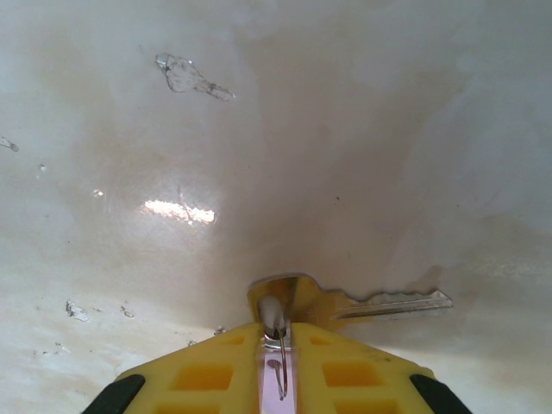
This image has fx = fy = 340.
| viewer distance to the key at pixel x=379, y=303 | 90 millimeters |
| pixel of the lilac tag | x=278, y=379 |
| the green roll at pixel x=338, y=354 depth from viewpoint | not in frame |
